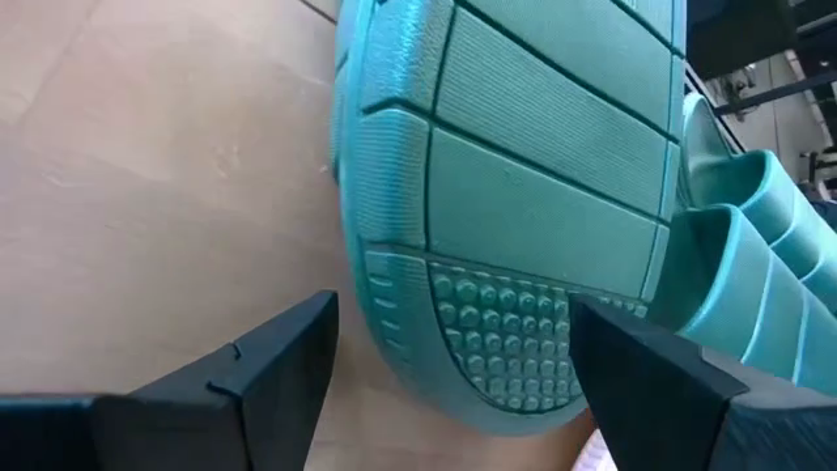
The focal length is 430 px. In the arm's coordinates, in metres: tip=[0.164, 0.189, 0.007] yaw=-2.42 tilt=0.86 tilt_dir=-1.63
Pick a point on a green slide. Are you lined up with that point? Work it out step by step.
Green slide: at (525, 196)
Where the gripper would land if it went straight down: (460, 313)
Gap right in the image ≈ -0.002 m
Gap up in the image ≈ 0.025 m
Image right, in the arm's axes = (cos(yaw), sin(yaw)) = (cos(-2.42), sin(-2.42)) = (-0.751, -0.661)
Image up, in the arm's axes = (-sin(yaw), cos(yaw)) = (0.661, -0.751)
Move = gap right × image right + gap up × image up = -0.002 × (-0.751, -0.661) + 0.025 × (0.661, -0.751) = (0.018, -0.017) m
Target = tip + move = (0.164, 0.189) + (0.018, -0.017) = (0.182, 0.172) m
Distance to move = √(0.018² + (-0.017)²) = 0.025 m
Lined up (within 0.02 m)? 0.025 ≥ 0.02, so no
